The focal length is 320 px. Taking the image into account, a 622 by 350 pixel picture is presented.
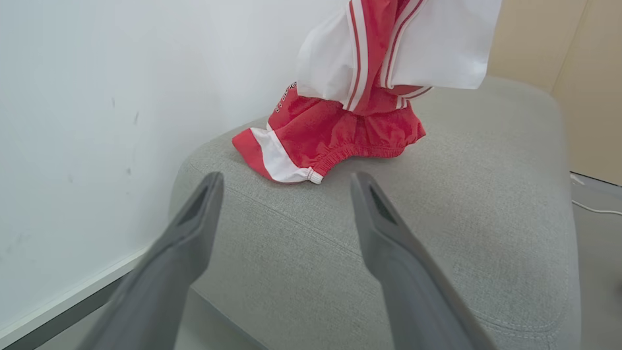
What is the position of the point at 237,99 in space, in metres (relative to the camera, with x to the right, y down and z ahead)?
(-0.173, -0.178, 0.737)

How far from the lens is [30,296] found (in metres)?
0.47

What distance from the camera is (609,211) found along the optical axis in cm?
116.6

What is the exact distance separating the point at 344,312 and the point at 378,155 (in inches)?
8.42

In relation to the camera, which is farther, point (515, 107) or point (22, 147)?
point (515, 107)

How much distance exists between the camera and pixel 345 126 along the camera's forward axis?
43.9 centimetres

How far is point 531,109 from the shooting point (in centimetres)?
80.1

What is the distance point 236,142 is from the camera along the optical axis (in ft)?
1.50

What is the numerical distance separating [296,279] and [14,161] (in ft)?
1.38

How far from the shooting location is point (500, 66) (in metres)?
1.37

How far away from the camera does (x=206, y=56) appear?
0.62m

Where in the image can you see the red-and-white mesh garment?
(409,32)

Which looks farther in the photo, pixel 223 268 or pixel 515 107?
pixel 515 107

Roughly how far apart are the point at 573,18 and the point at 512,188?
1154 millimetres

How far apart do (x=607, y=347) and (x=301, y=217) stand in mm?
754

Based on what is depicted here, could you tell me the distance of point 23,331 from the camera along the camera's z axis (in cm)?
46.8

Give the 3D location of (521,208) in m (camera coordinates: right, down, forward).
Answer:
(0.270, 0.043, 0.423)

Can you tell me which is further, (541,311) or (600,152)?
(600,152)
